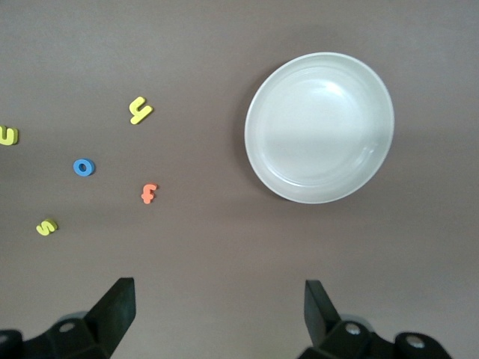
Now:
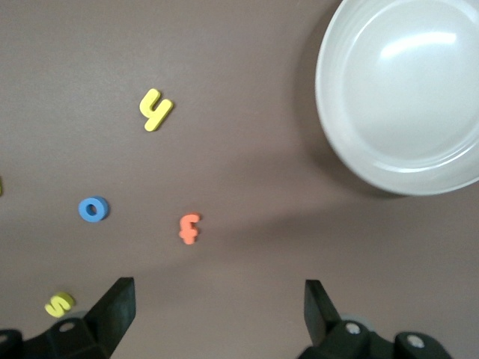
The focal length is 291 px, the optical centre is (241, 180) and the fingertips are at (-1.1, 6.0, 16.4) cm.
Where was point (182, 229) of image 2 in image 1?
[143, 193]
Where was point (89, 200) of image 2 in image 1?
[82, 161]
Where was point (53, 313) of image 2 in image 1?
[42, 232]
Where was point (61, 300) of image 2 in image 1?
[49, 224]
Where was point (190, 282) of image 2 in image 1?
[143, 228]
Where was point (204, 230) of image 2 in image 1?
[158, 196]
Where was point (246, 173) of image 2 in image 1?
[194, 165]
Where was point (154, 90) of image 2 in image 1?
[141, 98]
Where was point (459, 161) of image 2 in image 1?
[323, 188]
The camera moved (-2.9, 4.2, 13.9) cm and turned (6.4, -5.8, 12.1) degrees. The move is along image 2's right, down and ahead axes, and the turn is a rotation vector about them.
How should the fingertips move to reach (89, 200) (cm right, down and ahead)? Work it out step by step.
Same point in image 1: (82, 161)
Lens distortion: small
Without the rotation = (82, 161) rotated by (-6.4, 5.8, -12.1) degrees = (120, 223)
Disparity in x = 120 - 89 = 31 px
Pixels from centre = 120 - 241 = -121 px
Depth = (focal length * move right - pixels from centre * move ahead) / disparity = (291 * (-2.9) - (-121) * 13.9) / 31 = (-843.9 - (-1681.9)) / 31 = 838 / 31 = 27.0 cm
Right of the camera = (x - centre x) * depth / focal length = (89 - 241) * 27.0 / 291 = -14.1 cm
Down from the camera = (y - centre y) * depth / focal length = (200 - 180) * 27.0 / 291 = 1.9 cm
From the fingertips = (right, down, depth) - fingertips = (-14.1, 1.9, 27.0) - (-1.1, 6.0, 16.4) = (-13.0, -4.1, 10.6) cm
Between the fingers? no
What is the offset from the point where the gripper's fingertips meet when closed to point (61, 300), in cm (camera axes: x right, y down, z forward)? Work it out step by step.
Same point in image 1: (49, 224)
Lens distortion: small
Without the rotation = (49, 224) rotated by (-6.4, 5.8, -12.1) degrees = (100, 290)
Disparity in x = 100 - 61 = 39 px
Pixels from centre = 100 - 241 = -141 px
Depth = (focal length * move right - pixels from centre * move ahead) / disparity = (291 * (-2.9) - (-141) * 13.9) / 39 = (-843.9 - (-1959.9)) / 39 = 1116 / 39 = 28.6 cm
Right of the camera ~ -17.9 cm
Down from the camera ~ 12.0 cm
From the fingertips = (right, down, depth) - fingertips = (-17.9, 12.0, 28.6) - (-1.1, 6.0, 16.4) = (-16.8, 6.0, 12.2) cm
Between the fingers? no
